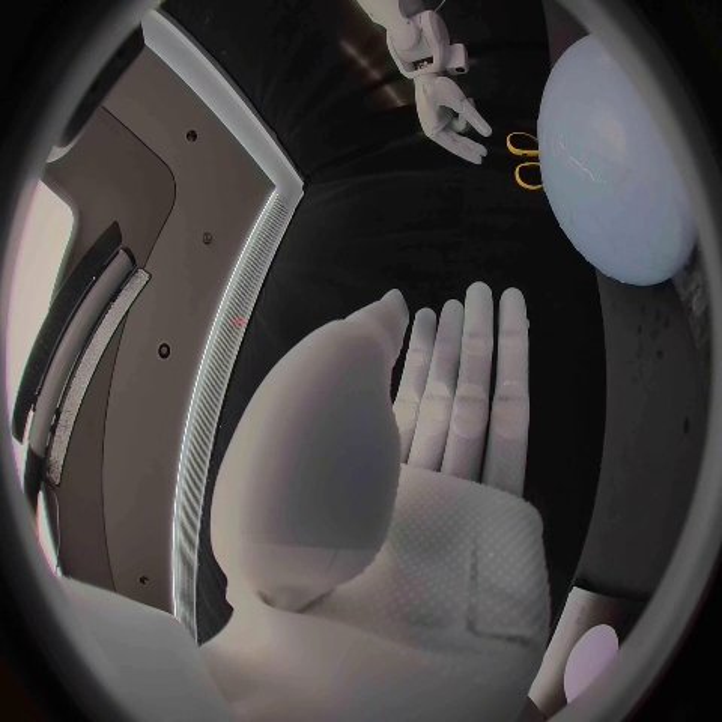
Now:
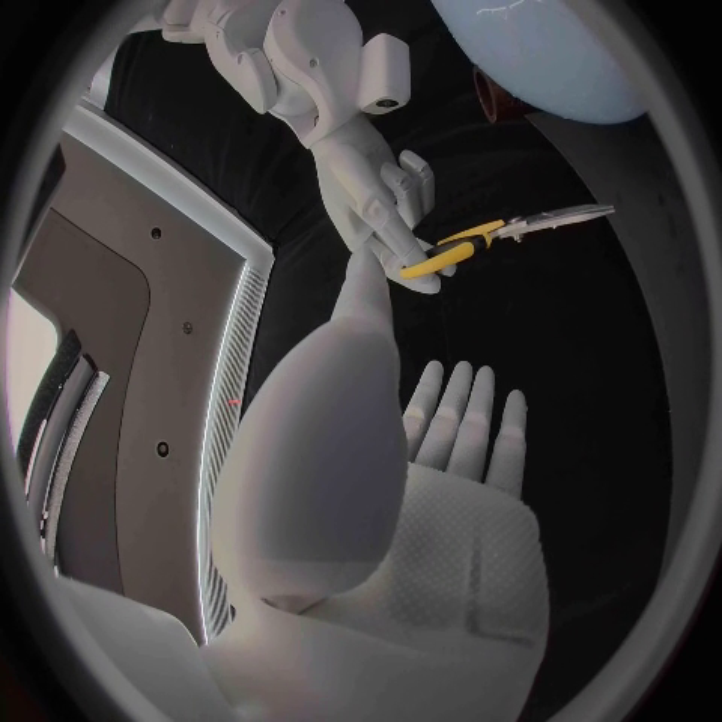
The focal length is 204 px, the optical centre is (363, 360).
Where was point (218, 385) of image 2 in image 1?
[228, 301]
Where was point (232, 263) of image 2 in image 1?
[261, 186]
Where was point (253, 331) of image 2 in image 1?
[269, 258]
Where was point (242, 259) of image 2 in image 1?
[272, 185]
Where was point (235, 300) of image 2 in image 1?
[258, 223]
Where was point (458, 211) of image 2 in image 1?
[490, 225]
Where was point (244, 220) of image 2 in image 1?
[281, 147]
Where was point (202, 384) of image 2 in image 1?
[212, 297]
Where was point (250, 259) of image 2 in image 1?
[279, 187]
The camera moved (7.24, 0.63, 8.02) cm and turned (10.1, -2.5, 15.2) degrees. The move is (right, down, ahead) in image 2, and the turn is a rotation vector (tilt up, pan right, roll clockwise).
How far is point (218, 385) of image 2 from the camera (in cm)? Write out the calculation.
Same point in image 1: (228, 301)
Lens distortion: too large to triangulate
Depth by eye ~ 110.9 cm
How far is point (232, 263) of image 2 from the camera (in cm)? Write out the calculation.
Same point in image 1: (261, 186)
Lens distortion: too large to triangulate
Depth by eye ~ 123.7 cm
